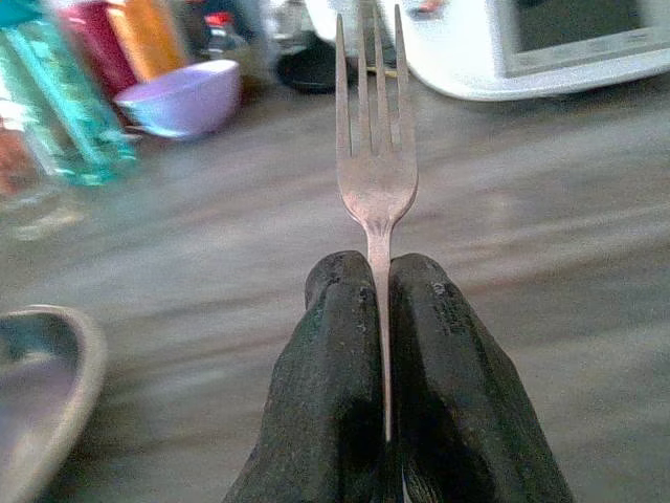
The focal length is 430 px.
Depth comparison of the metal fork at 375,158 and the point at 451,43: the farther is the point at 451,43.
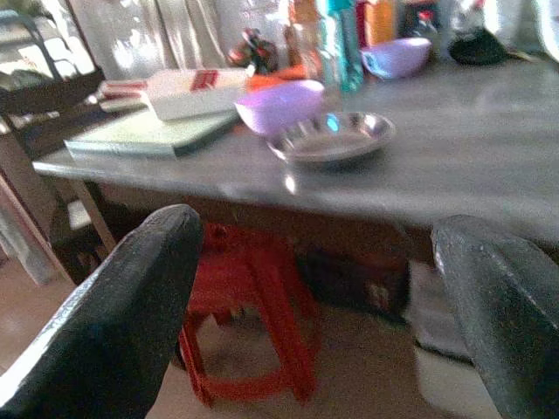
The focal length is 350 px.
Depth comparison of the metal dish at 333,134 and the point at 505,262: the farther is the metal dish at 333,134.
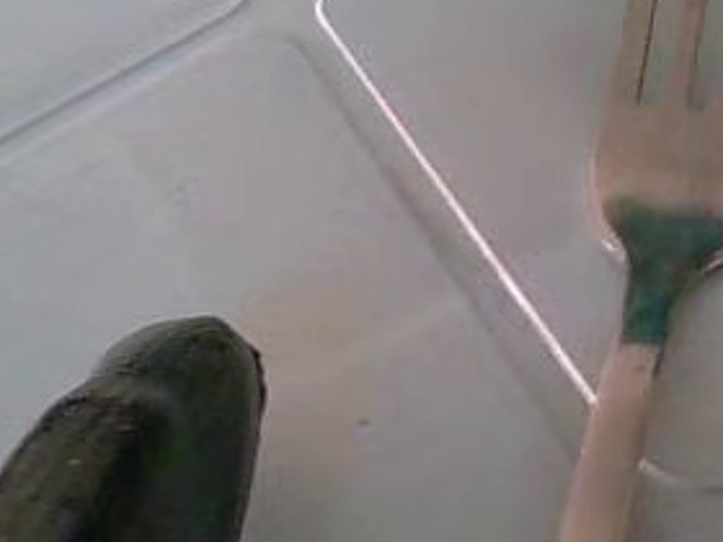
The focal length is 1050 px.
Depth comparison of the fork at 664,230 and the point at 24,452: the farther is the fork at 664,230.
